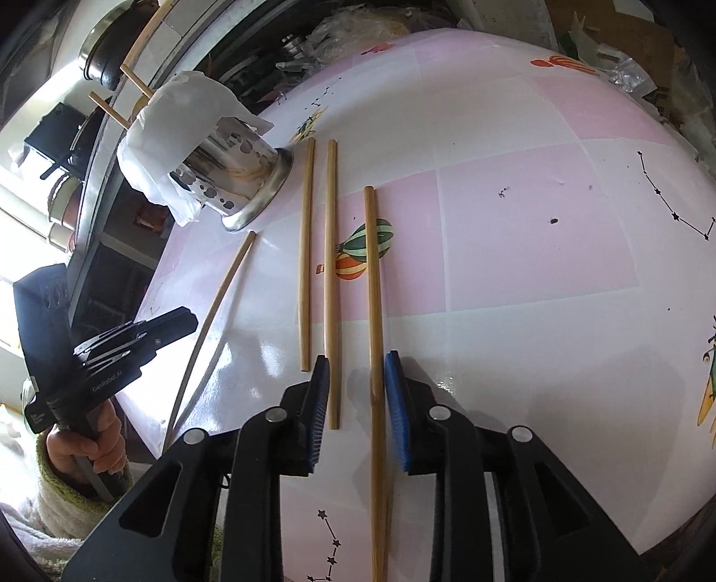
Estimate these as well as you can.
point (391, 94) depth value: 8.9 inches.
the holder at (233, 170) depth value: 9.0 inches.
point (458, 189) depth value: 5.7 inches.
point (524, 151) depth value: 5.0 inches.
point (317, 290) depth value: 6.9 inches.
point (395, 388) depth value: 3.8 inches.
